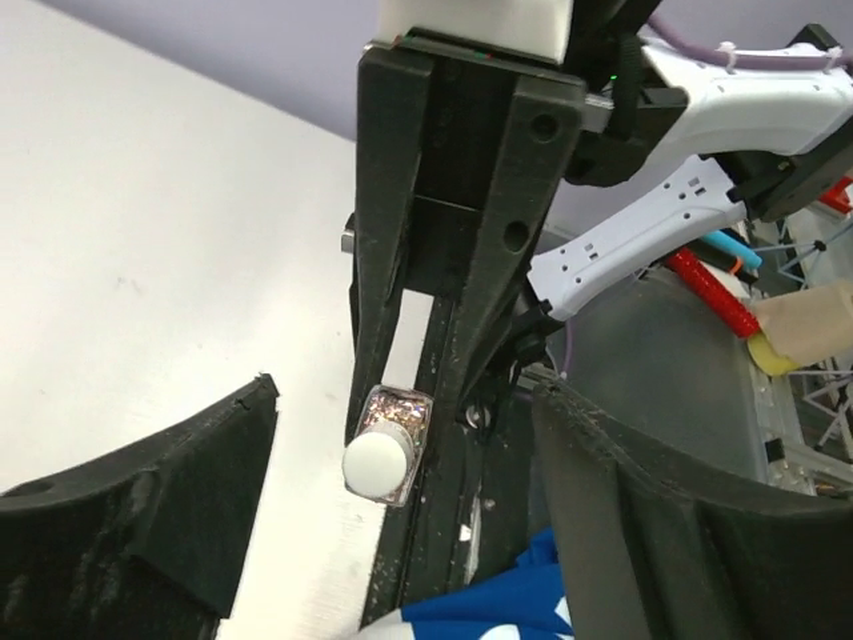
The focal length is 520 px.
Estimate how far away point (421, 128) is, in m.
0.156
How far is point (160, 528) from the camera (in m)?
0.083
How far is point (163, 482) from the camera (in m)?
0.083
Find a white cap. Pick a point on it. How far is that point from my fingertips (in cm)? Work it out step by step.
Where the fingertips would meet: pixel (407, 392), depth ≈ 14.9 cm
White cap: pixel (377, 459), depth ≈ 12.5 cm
Ahead = object depth − fingertip depth = 12.5 − 14.9 = -2.4 cm
Right of the fingertips ≈ -0.6 cm
Down from the fingertips ≈ 1.3 cm
Distance = √(ahead² + right² + down²) = √((-2.4)² + (-0.6)² + 1.3²) = 2.8 cm
